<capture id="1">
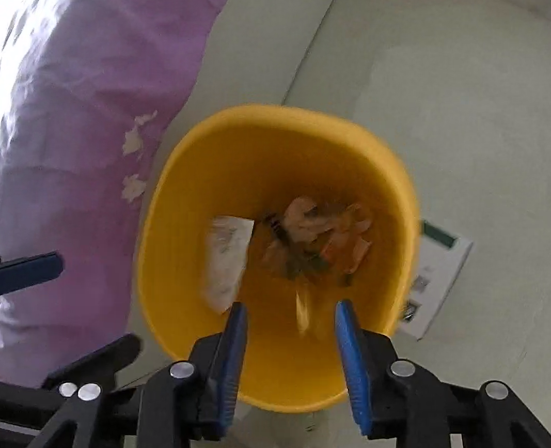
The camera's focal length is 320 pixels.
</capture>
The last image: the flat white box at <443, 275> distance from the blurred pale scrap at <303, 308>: 19.9 centimeters
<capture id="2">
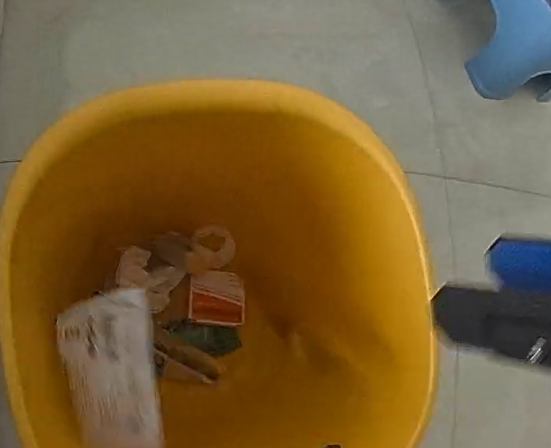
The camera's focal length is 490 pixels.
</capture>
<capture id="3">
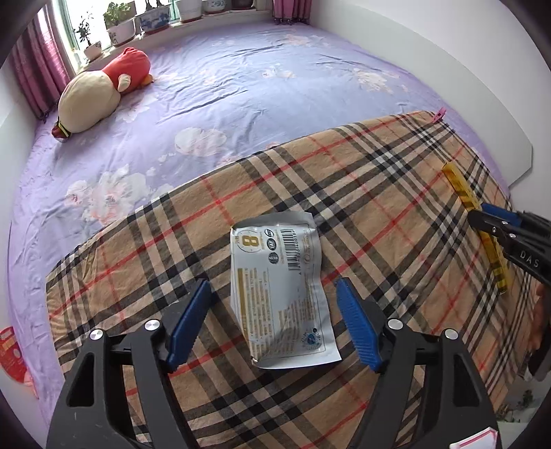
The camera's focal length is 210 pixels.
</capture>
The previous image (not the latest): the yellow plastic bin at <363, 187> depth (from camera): 26.4 centimeters
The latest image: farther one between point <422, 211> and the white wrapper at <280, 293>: point <422, 211>
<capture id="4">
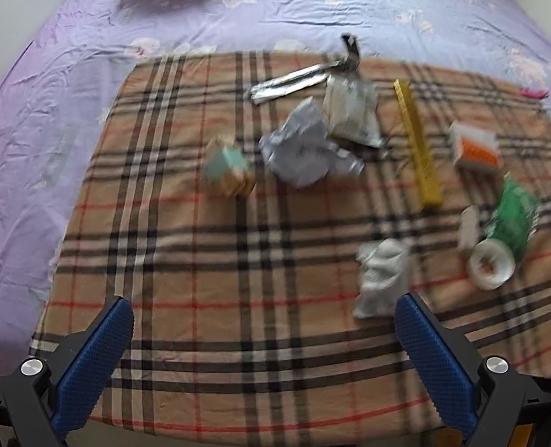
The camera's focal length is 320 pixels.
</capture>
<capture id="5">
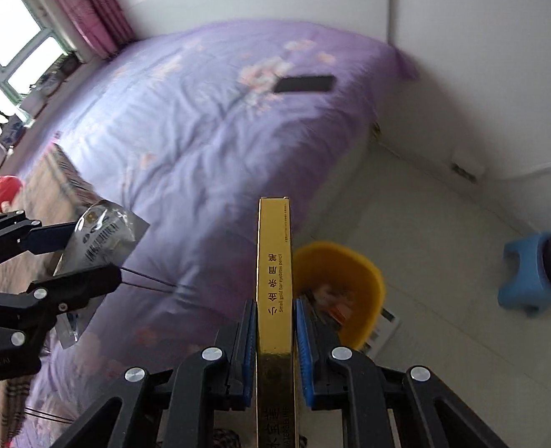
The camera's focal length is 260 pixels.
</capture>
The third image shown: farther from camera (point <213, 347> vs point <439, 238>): point <439, 238>
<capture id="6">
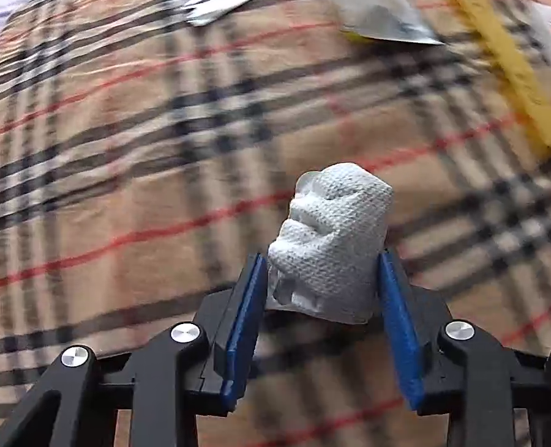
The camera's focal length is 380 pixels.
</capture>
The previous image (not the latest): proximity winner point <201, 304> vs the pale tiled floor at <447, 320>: point <201, 304>
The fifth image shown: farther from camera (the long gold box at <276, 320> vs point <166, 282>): point <166, 282>
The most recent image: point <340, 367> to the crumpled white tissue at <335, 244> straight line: 4.7 centimeters
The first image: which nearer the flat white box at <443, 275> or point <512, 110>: the flat white box at <443, 275>
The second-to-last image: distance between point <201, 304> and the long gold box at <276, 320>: 37.7 centimeters
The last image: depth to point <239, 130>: 15.6 centimeters
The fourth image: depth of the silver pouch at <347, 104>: 28.3 centimeters
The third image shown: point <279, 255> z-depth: 11.9 centimeters
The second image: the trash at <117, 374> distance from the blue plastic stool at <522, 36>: 80.2 centimeters
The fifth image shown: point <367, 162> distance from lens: 103.6 centimeters
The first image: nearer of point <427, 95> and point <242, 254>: point <242, 254>
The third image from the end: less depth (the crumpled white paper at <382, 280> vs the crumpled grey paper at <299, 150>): the crumpled white paper
